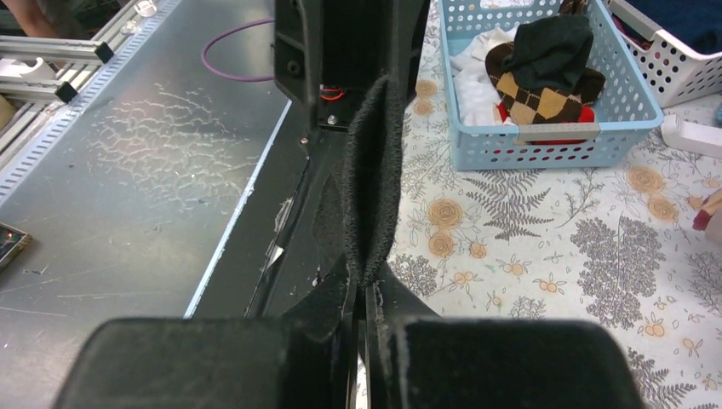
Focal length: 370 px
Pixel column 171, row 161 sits 51.3 centimeters from the camera.
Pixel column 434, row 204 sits 43.8 centimeters from the camera.
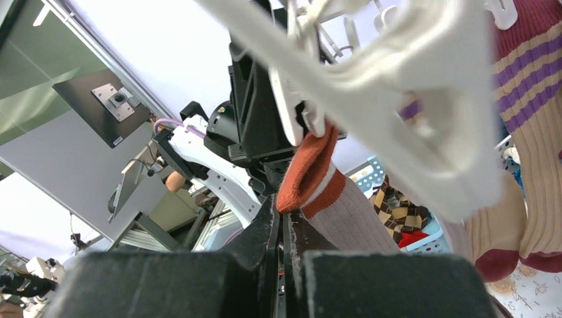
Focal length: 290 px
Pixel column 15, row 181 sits 255.5 centimeters from the camera.
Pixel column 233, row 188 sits 56.3 centimeters from the camera.
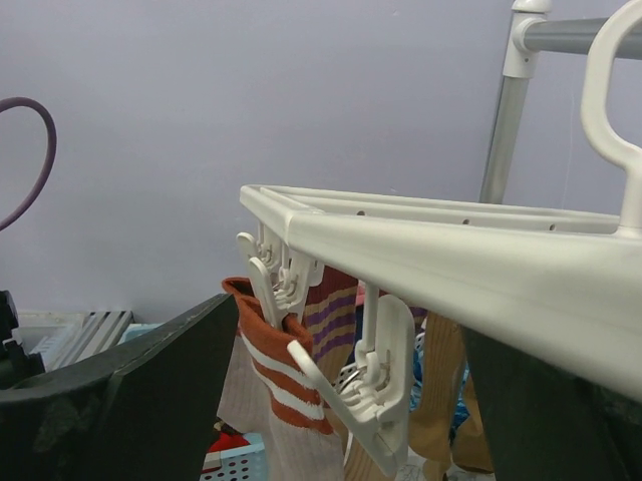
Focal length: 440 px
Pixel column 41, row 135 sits 79.5 centimeters from the camera.
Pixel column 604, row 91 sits 19.6 centimeters from the camera.
